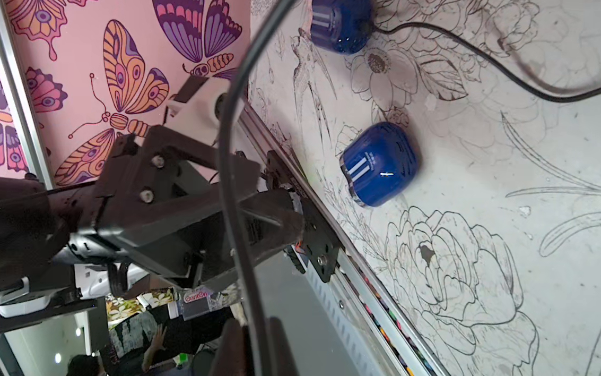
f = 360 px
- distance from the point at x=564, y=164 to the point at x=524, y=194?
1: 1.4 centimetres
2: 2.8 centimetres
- 2
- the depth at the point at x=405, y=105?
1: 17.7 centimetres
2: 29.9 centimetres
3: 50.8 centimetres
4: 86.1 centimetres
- 2
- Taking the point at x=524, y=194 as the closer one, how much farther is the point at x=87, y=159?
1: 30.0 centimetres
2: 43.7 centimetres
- 2
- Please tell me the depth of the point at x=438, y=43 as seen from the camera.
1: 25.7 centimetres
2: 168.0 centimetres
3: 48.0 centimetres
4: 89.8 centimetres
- 1
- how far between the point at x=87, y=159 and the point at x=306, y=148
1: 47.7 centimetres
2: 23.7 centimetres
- 1
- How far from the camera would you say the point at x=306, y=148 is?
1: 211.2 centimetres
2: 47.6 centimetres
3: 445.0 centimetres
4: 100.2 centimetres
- 2
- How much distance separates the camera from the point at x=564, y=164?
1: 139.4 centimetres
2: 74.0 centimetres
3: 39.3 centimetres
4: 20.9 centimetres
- 4
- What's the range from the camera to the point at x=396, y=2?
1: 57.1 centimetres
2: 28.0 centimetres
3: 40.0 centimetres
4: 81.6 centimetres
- 2
